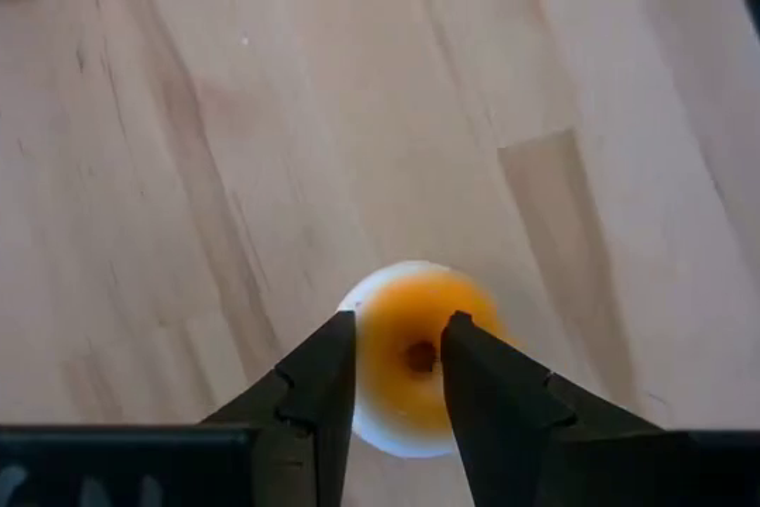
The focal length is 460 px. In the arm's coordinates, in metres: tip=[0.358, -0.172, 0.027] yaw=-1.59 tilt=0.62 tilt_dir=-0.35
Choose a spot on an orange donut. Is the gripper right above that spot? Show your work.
Orange donut: pixel (414, 358)
Where the gripper would land: (407, 337)
Gap right in the picture: about 0.001 m
Gap up in the picture: about -0.005 m
Picture right, in the arm's axes = (cos(yaw), sin(yaw)) = (cos(-1.59), sin(-1.59)) = (-0.019, -1.000)
Picture up, in the arm's axes = (-sin(yaw), cos(yaw)) = (1.000, -0.019)
Move = gap right * picture right + gap up * picture up = 0.001 * (-0.019, -1.000) + (-0.005) * (1.000, -0.019) = (-0.005, -0.001) m
Goal = tip + move = (0.358, -0.172) + (-0.005, -0.001) = (0.353, -0.173) m
Length of the move = sqrt((-0.005)^2 + (-0.001)^2) = 0.005 m
Lined up (within 0.02 m)? 0.005 < 0.02, so yes
